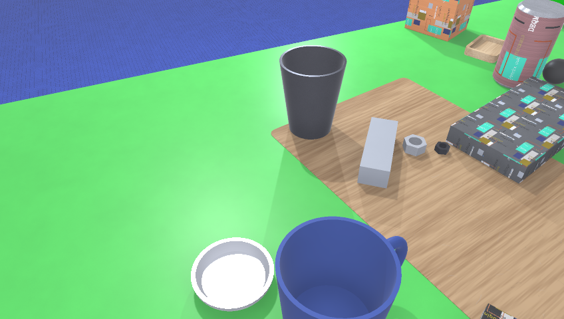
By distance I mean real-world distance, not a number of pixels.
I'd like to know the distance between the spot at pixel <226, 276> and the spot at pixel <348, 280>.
About 0.11 m
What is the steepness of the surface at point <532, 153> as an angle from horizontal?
About 0°
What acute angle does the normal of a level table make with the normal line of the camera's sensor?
About 49°
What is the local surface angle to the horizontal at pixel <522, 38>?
About 90°
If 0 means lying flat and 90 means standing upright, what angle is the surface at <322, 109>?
About 83°
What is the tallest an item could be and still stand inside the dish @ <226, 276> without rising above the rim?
About 0.01 m
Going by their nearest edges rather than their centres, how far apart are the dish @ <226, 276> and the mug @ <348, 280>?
About 0.02 m
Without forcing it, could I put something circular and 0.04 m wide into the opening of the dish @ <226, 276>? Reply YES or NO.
YES
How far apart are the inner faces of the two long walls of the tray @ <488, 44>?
About 0.04 m
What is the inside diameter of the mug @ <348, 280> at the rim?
About 0.08 m
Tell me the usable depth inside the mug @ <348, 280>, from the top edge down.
About 0.09 m
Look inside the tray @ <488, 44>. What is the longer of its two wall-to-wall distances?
About 0.06 m
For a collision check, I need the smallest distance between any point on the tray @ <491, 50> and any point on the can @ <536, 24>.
About 0.03 m
